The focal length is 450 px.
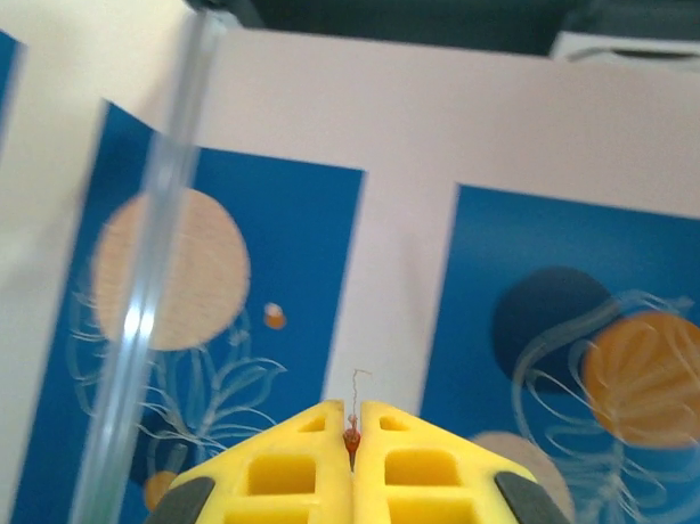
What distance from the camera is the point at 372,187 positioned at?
607 mm

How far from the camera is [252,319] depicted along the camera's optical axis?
2.004 ft

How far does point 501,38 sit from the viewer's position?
2678 millimetres

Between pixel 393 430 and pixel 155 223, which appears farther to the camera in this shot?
pixel 155 223

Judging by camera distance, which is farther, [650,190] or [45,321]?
[650,190]

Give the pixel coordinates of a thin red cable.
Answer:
[350, 439]

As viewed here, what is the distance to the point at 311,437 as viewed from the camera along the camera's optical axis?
7.6 centimetres

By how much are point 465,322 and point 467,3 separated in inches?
106.79

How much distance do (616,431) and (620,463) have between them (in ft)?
0.120

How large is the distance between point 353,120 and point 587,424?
0.489 metres

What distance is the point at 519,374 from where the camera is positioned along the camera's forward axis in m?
0.555

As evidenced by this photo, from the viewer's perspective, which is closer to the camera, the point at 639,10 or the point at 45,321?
the point at 45,321

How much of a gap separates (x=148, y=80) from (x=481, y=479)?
64.7 centimetres

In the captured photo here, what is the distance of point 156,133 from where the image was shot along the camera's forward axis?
2.008ft

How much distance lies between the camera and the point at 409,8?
2.831 m

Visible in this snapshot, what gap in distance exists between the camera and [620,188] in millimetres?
561

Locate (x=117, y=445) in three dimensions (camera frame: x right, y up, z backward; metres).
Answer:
(-0.315, -0.250, -0.602)

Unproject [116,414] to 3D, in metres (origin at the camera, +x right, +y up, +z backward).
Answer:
(-0.314, -0.205, -0.597)
